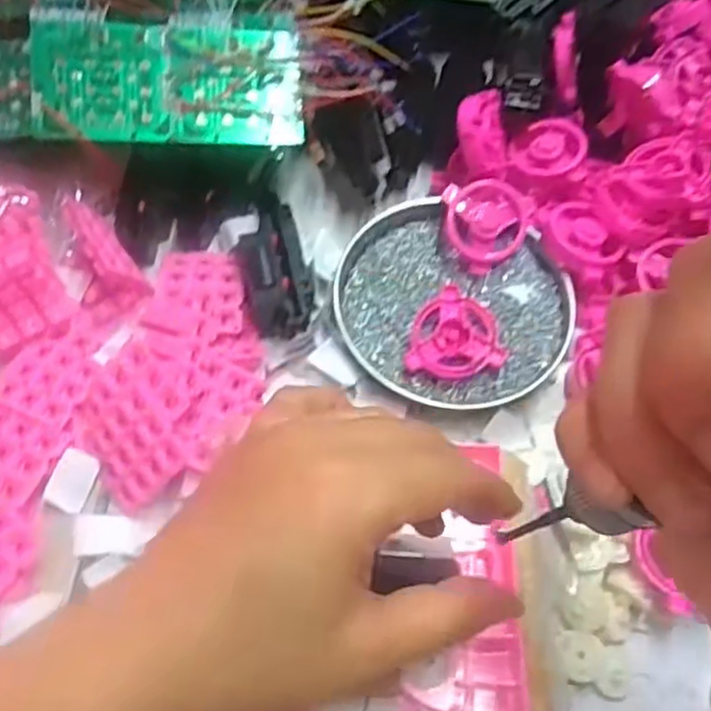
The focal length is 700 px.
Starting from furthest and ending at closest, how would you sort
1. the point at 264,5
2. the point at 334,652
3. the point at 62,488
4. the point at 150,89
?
the point at 264,5
the point at 150,89
the point at 62,488
the point at 334,652

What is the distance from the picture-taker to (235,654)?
0.182 metres

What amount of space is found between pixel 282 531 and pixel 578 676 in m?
0.226

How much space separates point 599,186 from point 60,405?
33.6 cm

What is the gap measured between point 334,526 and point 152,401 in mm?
189

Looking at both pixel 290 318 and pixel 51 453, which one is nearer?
pixel 51 453

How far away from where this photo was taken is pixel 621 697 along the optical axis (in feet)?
1.118

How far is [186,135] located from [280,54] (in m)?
0.075

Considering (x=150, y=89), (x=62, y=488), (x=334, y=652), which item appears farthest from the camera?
(x=150, y=89)

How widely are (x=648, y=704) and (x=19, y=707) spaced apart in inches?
11.35

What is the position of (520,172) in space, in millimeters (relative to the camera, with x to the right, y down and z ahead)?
(105, -117, 447)

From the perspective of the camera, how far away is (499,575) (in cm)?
32.8

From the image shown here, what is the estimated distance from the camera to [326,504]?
0.189m

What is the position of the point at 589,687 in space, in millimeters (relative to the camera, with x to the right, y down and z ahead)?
(114, 161, 340)

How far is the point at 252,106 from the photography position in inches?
15.77

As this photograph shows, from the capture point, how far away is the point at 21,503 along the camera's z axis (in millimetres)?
343

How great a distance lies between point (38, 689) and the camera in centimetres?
18.9

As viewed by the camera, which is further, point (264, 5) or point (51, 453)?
point (264, 5)

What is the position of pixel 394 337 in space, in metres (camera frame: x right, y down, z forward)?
(0.023, -0.011, 0.415)

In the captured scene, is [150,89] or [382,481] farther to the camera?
[150,89]

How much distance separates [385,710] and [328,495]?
165 millimetres

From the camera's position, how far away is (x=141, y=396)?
34.4 cm

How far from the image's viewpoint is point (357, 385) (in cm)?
39.3
